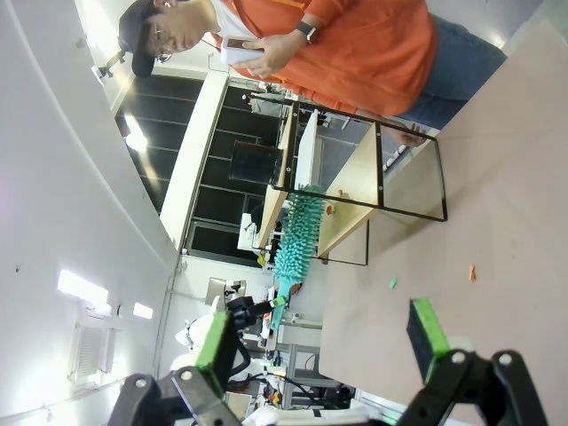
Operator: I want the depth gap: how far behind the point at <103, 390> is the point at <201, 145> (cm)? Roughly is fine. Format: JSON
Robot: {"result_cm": 192}
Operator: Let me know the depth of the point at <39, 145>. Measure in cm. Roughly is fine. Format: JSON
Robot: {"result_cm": 168}
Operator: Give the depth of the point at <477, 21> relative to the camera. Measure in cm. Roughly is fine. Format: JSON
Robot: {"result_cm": 111}
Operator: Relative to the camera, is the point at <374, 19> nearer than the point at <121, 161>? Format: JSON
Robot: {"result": true}
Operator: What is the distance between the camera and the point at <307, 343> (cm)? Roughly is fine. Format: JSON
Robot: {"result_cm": 302}
